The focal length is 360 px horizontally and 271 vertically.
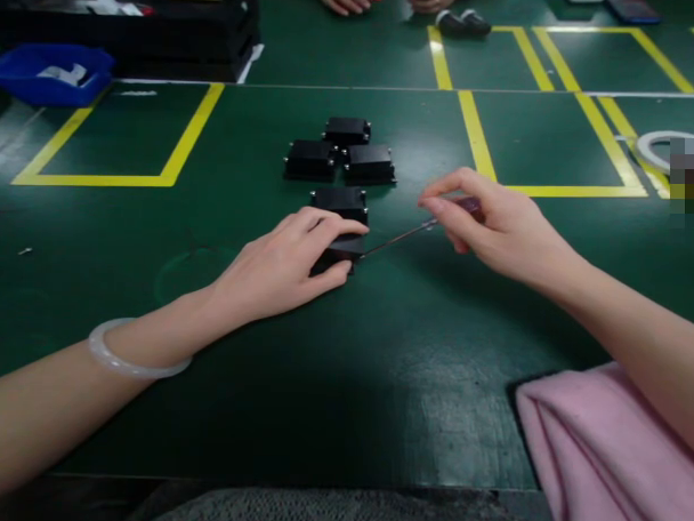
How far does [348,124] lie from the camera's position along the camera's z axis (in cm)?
41.4

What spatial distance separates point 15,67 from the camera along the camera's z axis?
0.492 meters

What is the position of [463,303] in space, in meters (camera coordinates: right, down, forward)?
(0.104, 0.049, 0.317)

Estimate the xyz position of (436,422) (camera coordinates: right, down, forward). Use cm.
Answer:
(6.7, 15.7, 27.4)

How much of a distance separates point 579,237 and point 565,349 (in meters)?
0.198

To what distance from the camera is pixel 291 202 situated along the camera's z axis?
392 mm

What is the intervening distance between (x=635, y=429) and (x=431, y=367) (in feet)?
0.438

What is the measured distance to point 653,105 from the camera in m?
0.463

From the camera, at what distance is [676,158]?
372mm

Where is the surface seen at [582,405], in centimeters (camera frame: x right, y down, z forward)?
(15.1, 12.1, 23.1)

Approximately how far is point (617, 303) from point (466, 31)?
691mm

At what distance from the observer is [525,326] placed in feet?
0.989

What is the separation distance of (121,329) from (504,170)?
425 mm

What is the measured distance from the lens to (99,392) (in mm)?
242

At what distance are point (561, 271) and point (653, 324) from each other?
65 millimetres

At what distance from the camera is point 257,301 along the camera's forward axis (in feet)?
0.900

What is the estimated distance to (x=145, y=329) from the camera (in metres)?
0.259
